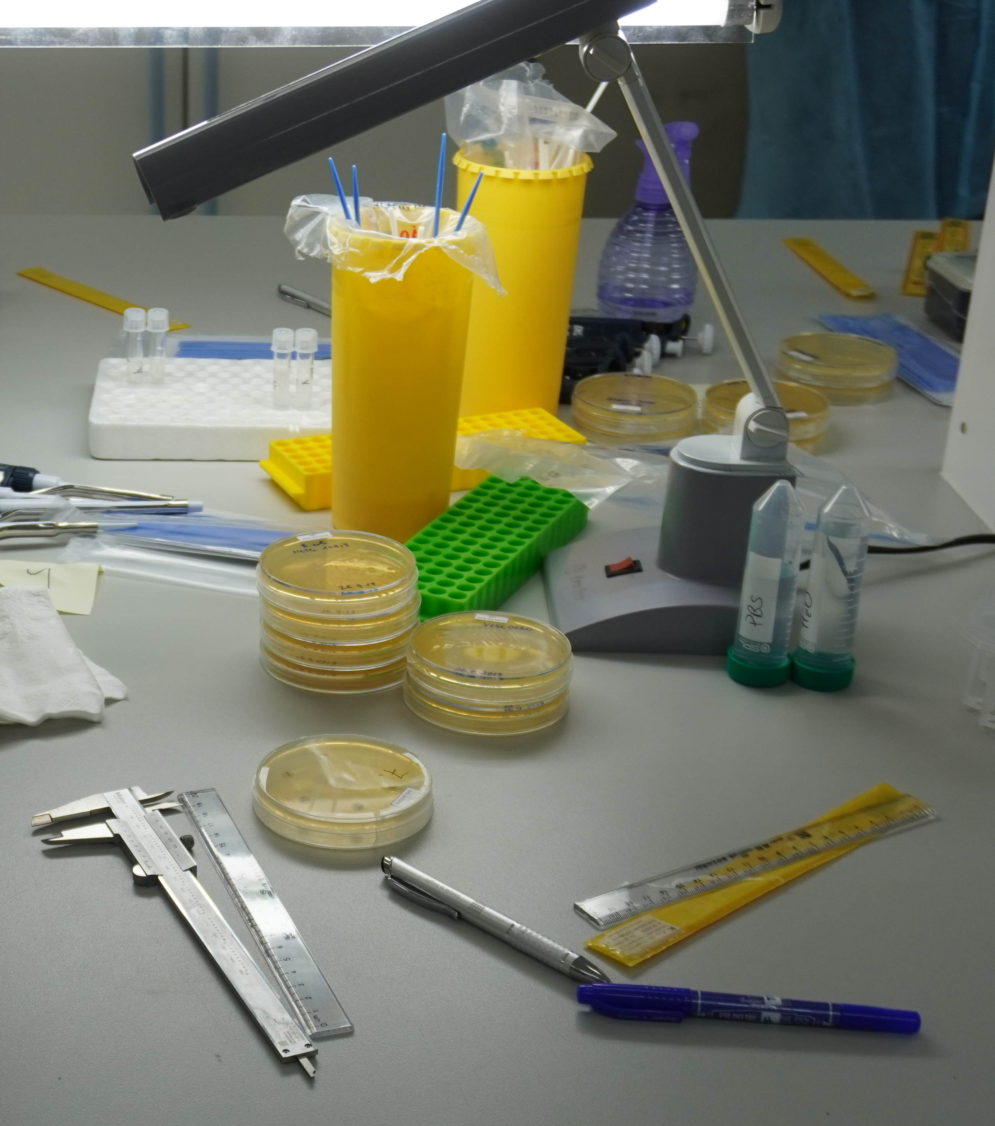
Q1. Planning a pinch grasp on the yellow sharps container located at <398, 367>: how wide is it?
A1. approx. 8 cm

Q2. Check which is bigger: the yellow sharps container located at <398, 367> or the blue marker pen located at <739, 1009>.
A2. the yellow sharps container

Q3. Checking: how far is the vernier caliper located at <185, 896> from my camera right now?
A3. approx. 89 cm

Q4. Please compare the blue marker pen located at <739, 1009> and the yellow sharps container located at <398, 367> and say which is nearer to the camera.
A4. the blue marker pen

